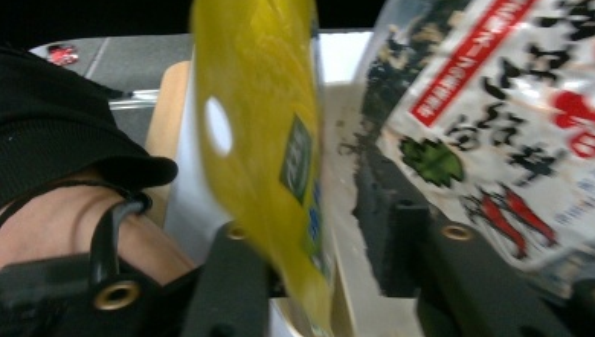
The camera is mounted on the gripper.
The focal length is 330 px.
distance from camera to the seaweed packet at [508, 113]: 0.132 m
farther item, point [167, 134] vs point [142, 51]: point [142, 51]
point [565, 99] depth from viewpoint: 0.119 m
real distance the seaweed packet at [508, 113] to point [389, 118]: 0.055 m
farthest of point [389, 118] and point [188, 173]: point [188, 173]
lens-to-point [365, 69] distance: 0.179 m
point [347, 93] camera range: 0.202 m
